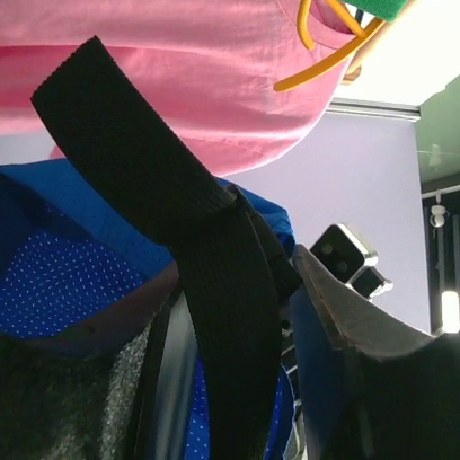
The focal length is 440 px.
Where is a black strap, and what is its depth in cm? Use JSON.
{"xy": [103, 124], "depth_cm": 9.1}
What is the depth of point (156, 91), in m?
0.40
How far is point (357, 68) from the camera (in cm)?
60.3
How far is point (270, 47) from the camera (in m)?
0.40
